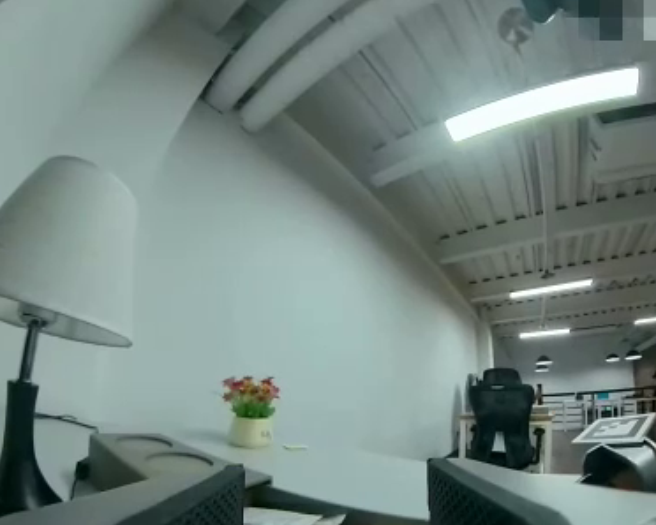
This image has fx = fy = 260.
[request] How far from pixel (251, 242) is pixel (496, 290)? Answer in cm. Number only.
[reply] 398
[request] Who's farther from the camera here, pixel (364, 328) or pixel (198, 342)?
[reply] pixel (364, 328)
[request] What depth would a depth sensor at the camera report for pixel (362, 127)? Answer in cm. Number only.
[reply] 218
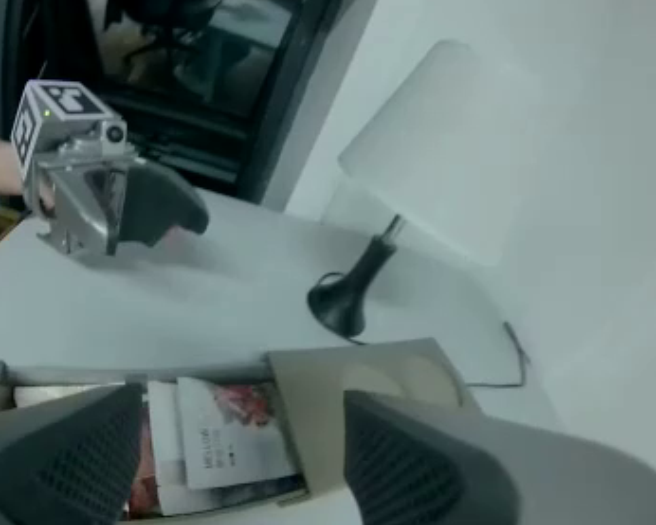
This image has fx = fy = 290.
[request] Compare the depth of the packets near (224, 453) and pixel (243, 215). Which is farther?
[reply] pixel (243, 215)
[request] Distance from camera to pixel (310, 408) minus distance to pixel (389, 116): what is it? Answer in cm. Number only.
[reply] -5
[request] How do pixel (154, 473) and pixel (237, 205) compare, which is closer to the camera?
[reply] pixel (154, 473)
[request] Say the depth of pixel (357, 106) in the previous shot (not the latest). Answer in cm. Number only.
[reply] 202
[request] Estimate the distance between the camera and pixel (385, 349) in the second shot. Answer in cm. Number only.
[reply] 31
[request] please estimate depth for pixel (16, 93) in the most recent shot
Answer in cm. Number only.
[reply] 50
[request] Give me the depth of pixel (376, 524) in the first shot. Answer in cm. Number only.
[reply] 16
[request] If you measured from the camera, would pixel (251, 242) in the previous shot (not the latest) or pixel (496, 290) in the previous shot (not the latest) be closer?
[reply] pixel (251, 242) in the previous shot (not the latest)
